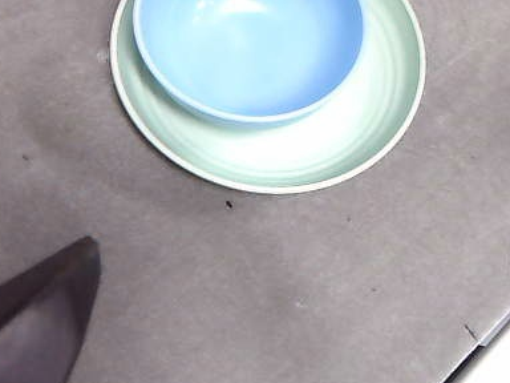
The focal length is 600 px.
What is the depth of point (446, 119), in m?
0.42
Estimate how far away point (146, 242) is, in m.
0.35
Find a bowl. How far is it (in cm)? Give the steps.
Location: (250, 17)
Endpoints: (133, 24), (363, 24)
Size in pixels = 363 - 133 = 230 px
Physical size ≈ 14.8 cm
Distance from the camera = focal length × physical size / size in pixels = 600 × 14.8 / 230 = 38.6 cm
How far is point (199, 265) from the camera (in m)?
0.34
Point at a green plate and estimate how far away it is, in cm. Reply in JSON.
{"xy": [308, 154], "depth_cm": 39.1}
